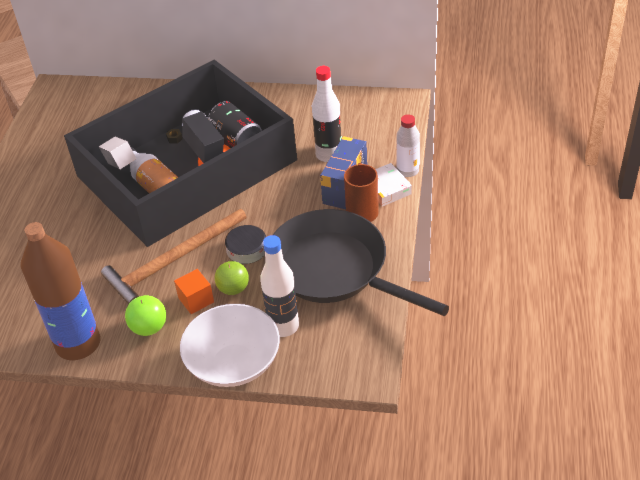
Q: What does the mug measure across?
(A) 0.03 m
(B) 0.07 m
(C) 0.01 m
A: B
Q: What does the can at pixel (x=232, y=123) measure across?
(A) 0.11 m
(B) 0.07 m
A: B
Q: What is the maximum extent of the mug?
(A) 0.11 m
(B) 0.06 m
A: A
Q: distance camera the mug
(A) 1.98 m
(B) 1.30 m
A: A
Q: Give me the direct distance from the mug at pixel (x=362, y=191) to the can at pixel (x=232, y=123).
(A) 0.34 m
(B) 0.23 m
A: A
